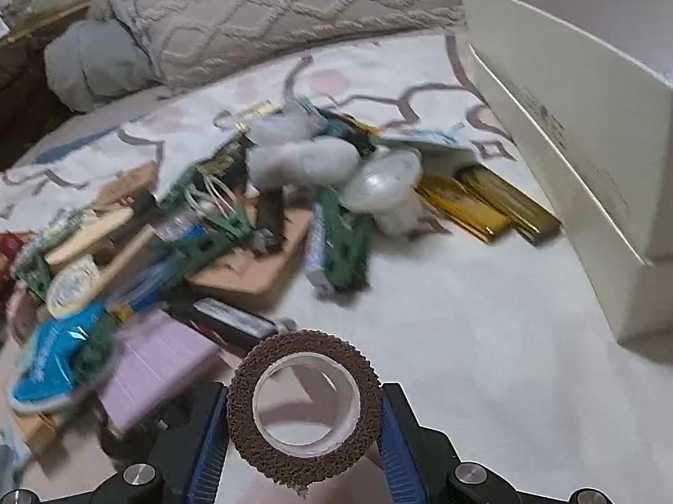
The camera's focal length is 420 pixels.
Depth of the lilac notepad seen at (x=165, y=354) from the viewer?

That's 20.9cm.

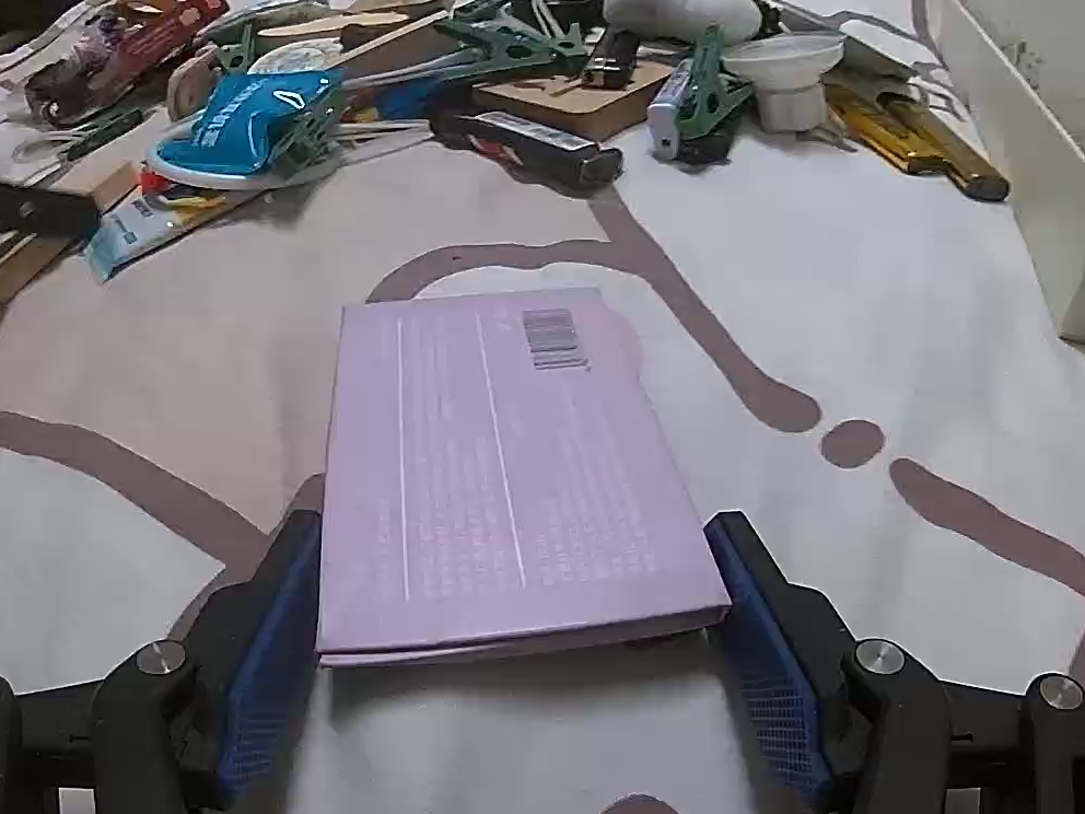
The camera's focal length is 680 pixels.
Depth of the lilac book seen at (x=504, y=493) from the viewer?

That's 11.3cm.

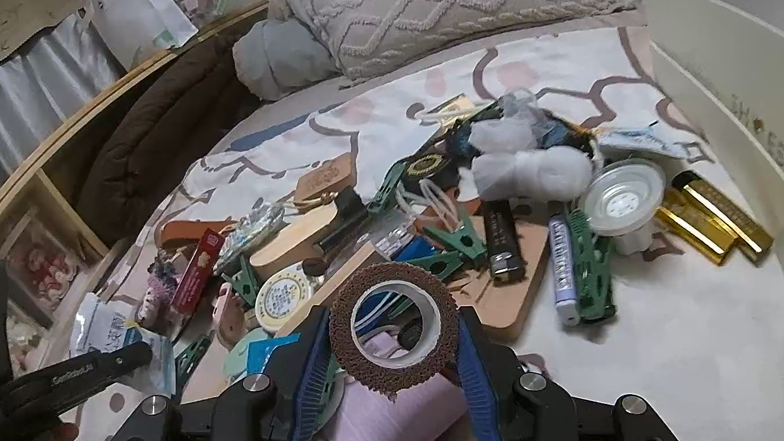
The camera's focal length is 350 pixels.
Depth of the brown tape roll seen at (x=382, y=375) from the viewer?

That's 10.2cm.

